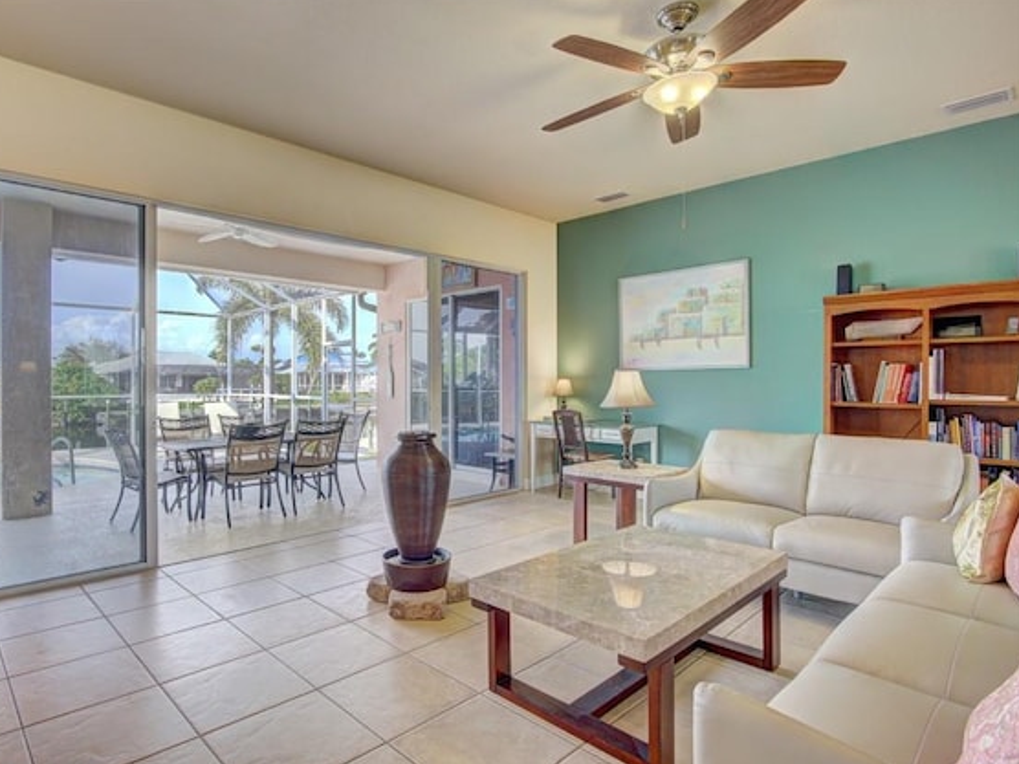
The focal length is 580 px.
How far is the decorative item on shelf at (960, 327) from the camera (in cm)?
390.4
